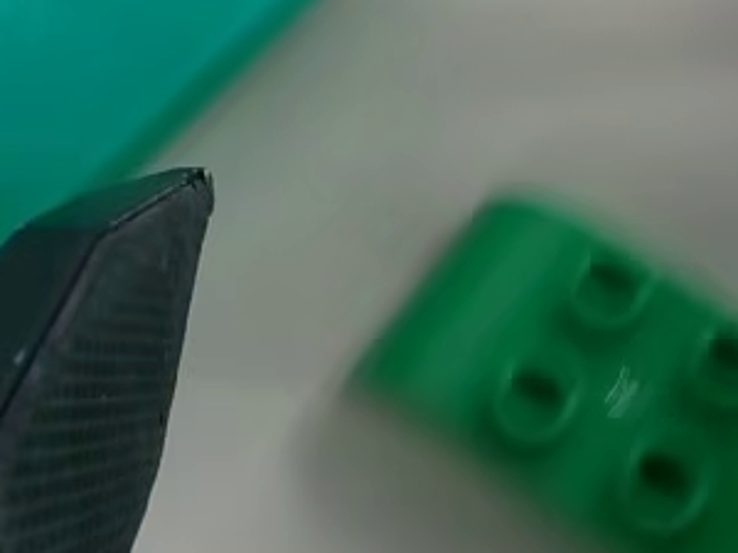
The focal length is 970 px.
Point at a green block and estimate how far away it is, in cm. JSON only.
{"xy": [635, 414], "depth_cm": 12.5}
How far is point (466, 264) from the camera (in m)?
0.143
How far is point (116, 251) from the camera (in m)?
0.076
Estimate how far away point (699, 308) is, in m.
0.133
